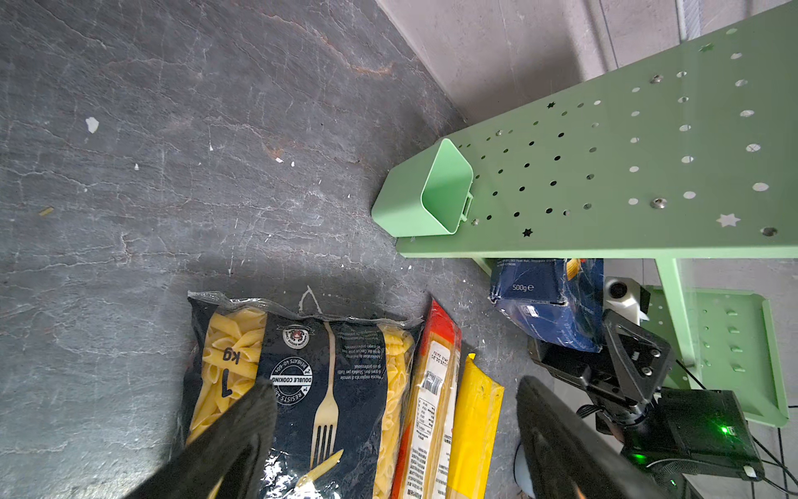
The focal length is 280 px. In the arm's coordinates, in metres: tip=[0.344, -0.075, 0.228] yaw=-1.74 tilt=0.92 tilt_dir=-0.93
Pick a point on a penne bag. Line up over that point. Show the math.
Penne bag: pixel (336, 364)
Spot straight below the gripper: (252, 334)
Gap right in the picture ≈ 0.060 m
Gap up in the picture ≈ -0.027 m
Picture right, in the arm's axes = (cos(yaw), sin(yaw)) = (cos(-1.74), sin(-1.74)) = (-0.168, -0.986)
Picture up, in the arm's axes = (-sin(yaw), cos(yaw)) = (0.986, -0.168)
Move = gap right * picture right + gap up * picture up = 0.060 * (-0.168, -0.986) + (-0.027) * (0.986, -0.168) = (-0.037, -0.055) m
Goal = tip + move = (0.344, -0.075) + (-0.037, -0.055) = (0.307, -0.130) m
Length of the move = sqrt((-0.037)^2 + (-0.055)^2) = 0.066 m
Lined up to begin with (within 0.02 m)? 0.066 >= 0.02, so no
